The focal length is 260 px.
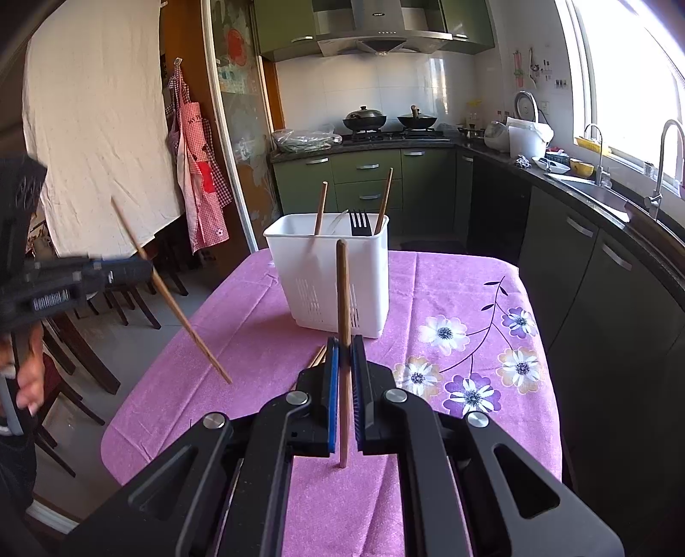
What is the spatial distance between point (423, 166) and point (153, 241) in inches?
78.00

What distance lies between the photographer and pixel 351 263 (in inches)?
11.22

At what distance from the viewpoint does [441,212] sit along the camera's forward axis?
1.811 metres

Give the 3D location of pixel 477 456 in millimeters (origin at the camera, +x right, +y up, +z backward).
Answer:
(36, -46, -51)

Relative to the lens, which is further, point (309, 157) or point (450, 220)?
point (450, 220)

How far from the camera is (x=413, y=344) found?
1.107ft

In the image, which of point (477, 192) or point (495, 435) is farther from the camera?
point (477, 192)

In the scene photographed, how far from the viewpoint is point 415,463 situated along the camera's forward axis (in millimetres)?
51

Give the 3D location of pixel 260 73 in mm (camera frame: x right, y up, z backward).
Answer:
(-583, 1517, -1401)

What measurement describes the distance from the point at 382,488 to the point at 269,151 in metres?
1.934

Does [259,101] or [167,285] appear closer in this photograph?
[259,101]

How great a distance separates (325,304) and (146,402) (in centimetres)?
31.9

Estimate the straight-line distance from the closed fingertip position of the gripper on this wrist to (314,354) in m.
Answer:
0.229

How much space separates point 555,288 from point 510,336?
2.268ft

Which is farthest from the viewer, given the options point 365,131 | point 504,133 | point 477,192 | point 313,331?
point 365,131

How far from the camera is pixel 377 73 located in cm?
164.2

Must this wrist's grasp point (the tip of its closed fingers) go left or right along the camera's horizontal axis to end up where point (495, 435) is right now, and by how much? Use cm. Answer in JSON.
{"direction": "right", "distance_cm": 4.3}

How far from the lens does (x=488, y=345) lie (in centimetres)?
31.2

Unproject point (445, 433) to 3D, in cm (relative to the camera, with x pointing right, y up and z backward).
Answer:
(3.2, -4.6, -6.6)

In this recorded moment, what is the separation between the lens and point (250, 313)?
438mm

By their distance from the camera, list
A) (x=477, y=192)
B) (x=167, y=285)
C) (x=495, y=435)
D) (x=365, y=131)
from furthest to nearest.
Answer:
(x=167, y=285) > (x=365, y=131) > (x=477, y=192) > (x=495, y=435)

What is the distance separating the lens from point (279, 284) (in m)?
0.498

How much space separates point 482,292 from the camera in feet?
1.304

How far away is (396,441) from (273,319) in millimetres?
373

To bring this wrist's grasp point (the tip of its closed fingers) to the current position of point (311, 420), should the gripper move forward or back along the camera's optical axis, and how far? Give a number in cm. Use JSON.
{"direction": "back", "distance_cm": 5.4}

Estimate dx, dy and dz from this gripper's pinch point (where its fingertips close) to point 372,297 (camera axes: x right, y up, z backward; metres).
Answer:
(0.037, 0.019, -0.180)

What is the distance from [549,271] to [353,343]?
3.332ft
